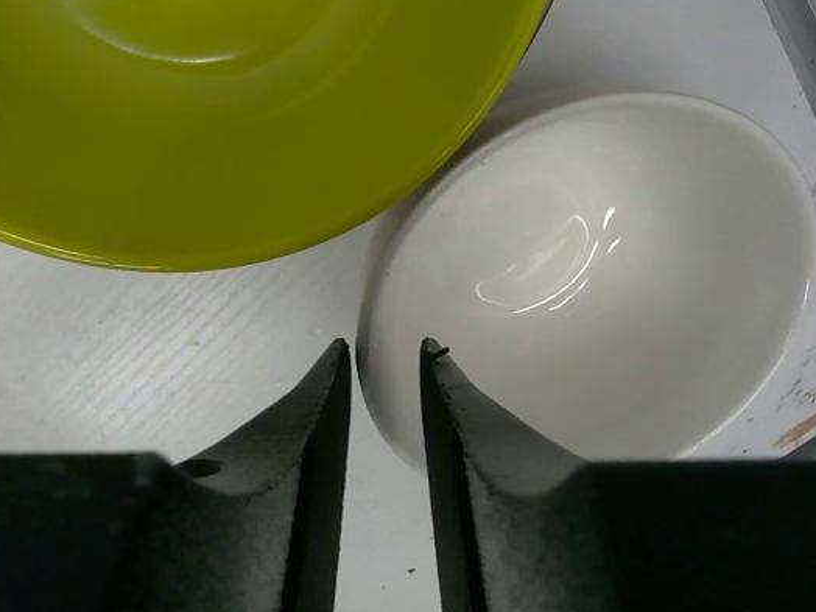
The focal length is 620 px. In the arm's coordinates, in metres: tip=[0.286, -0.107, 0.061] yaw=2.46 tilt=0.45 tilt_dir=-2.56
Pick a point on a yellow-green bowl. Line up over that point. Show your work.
Yellow-green bowl: pixel (337, 16)
Where the gripper would land: (364, 252)
Offset right in the image ≈ -0.008 m
Offset up in the image ≈ 0.071 m
Image right, in the arm's axes = (cos(yaw), sin(yaw)) = (cos(2.46), sin(2.46)) = (-0.777, 0.630)
Image up, in the arm's axes = (-sin(yaw), cos(yaw)) = (-0.630, -0.777)
Move = offset right · image right + offset up · image up = -0.008 · (-0.777, 0.630) + 0.071 · (-0.630, -0.777) = (-0.039, -0.060) m
Target = tip + move = (0.286, -0.107) + (-0.039, -0.060) = (0.247, -0.167) m
Distance to move = √((-0.039)² + (-0.060)²) = 0.072 m
Lined up to begin with (within 0.02 m)? 0.072 ≥ 0.02, so no
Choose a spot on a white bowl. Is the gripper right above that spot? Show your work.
White bowl: pixel (609, 263)
Where the gripper would land: (364, 252)
Offset right in the image ≈ 0.071 m
Offset up in the image ≈ 0.001 m
Image right, in the arm's axes = (cos(yaw), sin(yaw)) = (cos(2.46), sin(2.46)) = (-0.777, 0.630)
Image up, in the arm's axes = (-sin(yaw), cos(yaw)) = (-0.630, -0.777)
Move = offset right · image right + offset up · image up = 0.071 · (-0.777, 0.630) + 0.001 · (-0.630, -0.777) = (-0.056, 0.044) m
Target = tip + move = (0.286, -0.107) + (-0.056, 0.044) = (0.230, -0.063) m
Distance to move = √((-0.056)² + 0.044²) = 0.071 m
Lined up (within 0.02 m)? 0.071 ≥ 0.02, so no
